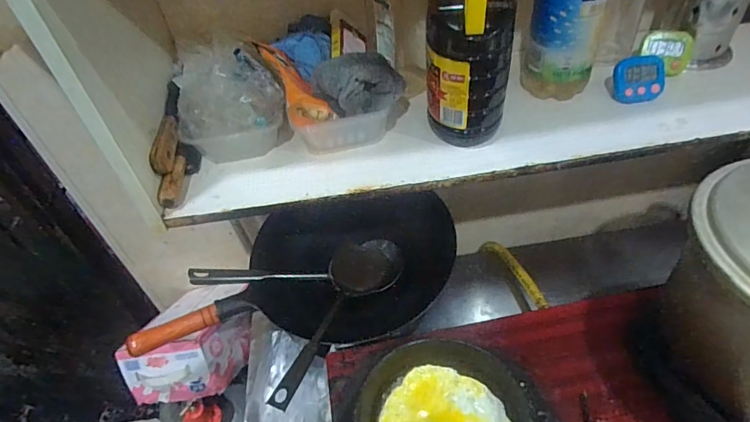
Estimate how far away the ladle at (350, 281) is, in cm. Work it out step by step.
Edges: (399, 249), (266, 402)
Actual span ≈ 32.8 cm
Span in pixels = √((399 − 266)² + (402 − 249)²) = 203 px
Focal length ≈ 450 px
Depth = focal length × actual span / span in pixels = 450 × 32.8 / 203 = 72.7 cm
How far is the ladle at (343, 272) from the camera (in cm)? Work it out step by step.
Edges: (190, 283), (404, 261)
Actual span ≈ 38.1 cm
Span in pixels = √((404 − 190)² + (283 − 261)²) = 215 px
Depth = focal length × actual span / span in pixels = 450 × 38.1 / 215 = 79.7 cm
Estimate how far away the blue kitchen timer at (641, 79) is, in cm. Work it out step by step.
Edges: (611, 79), (665, 79)
Actual span ≈ 7.6 cm
Span in pixels = 665 − 611 = 54 px
Depth = focal length × actual span / span in pixels = 450 × 7.6 / 54 = 63.3 cm
